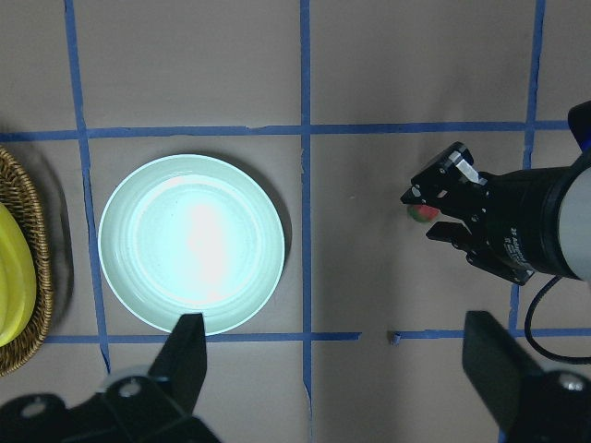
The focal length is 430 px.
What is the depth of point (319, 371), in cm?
51.3
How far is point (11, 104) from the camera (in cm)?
45.3
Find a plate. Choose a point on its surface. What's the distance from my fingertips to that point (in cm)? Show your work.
Where the fingertips would meet: at (333, 324), depth ≈ 15.9 cm
Plate: at (191, 242), depth ≈ 47.4 cm
Ahead = object depth − fingertip depth = 47.4 − 15.9 = 31.5 cm
Right of the fingertips ≈ -13.4 cm
Down from the fingertips ≈ -1.4 cm
Straight-line distance = √(ahead² + right² + down²) = √(31.5² + (-13.4)² + (-1.4)²) = 34.3 cm
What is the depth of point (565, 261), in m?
0.255
